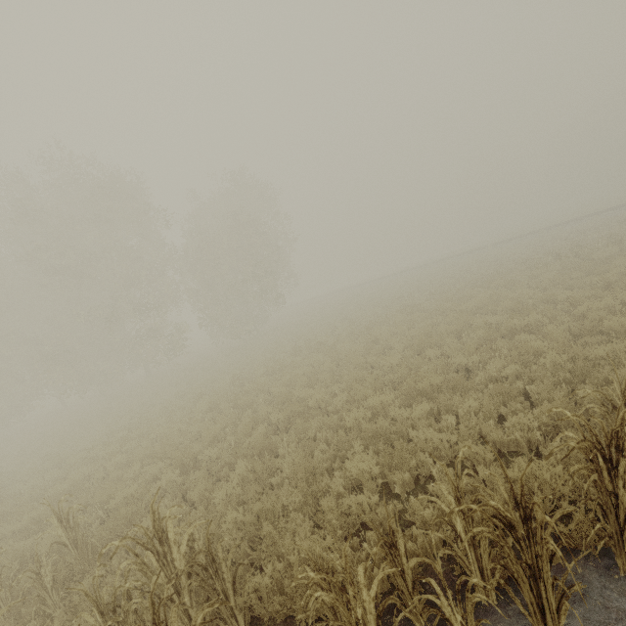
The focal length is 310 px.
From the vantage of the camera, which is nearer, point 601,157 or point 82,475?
point 82,475

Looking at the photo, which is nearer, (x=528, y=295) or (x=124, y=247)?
(x=528, y=295)

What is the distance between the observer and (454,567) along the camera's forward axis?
3.83 meters

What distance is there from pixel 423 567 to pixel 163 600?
119 inches

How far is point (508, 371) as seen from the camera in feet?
21.6

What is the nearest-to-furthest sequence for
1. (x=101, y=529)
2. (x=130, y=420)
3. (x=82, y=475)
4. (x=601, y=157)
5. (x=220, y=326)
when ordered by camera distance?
1. (x=101, y=529)
2. (x=82, y=475)
3. (x=130, y=420)
4. (x=220, y=326)
5. (x=601, y=157)

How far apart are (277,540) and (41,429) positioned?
25.4 metres

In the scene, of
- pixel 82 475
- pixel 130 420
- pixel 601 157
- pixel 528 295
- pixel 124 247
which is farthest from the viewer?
pixel 601 157

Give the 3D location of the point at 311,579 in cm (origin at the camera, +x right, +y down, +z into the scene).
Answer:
(-1, 243, 286)

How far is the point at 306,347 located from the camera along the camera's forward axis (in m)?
17.0

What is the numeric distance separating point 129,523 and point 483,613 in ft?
21.5

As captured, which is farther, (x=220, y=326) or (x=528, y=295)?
(x=220, y=326)

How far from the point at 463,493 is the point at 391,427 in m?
3.31

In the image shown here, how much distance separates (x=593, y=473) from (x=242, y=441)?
7592mm

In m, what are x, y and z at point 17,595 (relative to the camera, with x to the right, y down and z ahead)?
(-5.15, 4.91, 5.45)

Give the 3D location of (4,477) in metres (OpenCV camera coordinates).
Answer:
(-12.89, 6.88, 13.07)

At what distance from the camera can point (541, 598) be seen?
283cm

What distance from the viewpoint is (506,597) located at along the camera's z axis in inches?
133

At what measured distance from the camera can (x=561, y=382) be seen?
21.3 feet

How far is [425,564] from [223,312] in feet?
85.6

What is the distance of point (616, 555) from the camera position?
10.4 feet
